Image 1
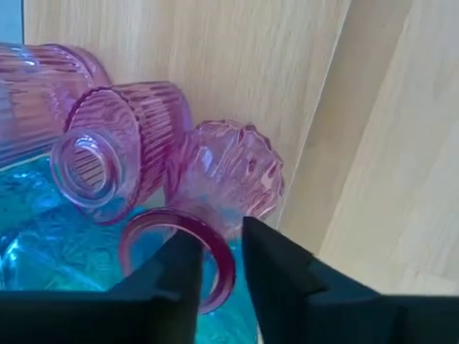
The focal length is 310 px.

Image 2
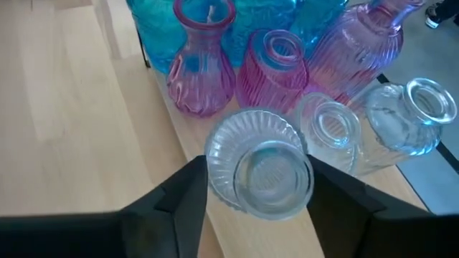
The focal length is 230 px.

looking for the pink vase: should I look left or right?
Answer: right
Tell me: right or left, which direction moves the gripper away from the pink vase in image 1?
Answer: right
